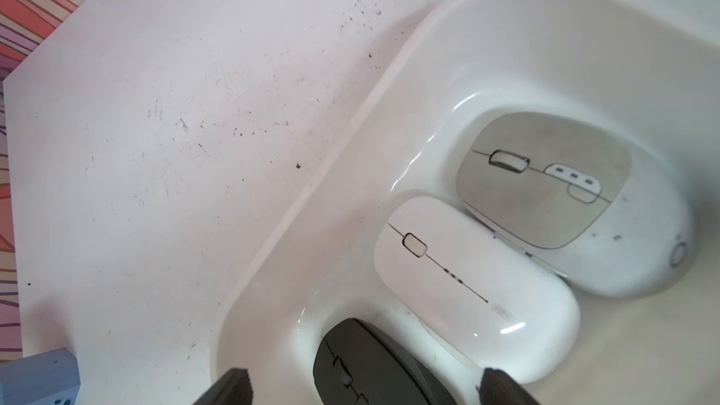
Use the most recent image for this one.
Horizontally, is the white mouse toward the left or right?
Right.

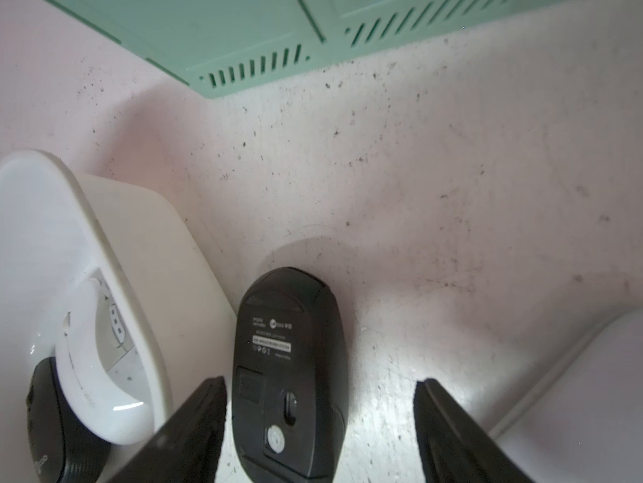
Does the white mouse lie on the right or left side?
Left.

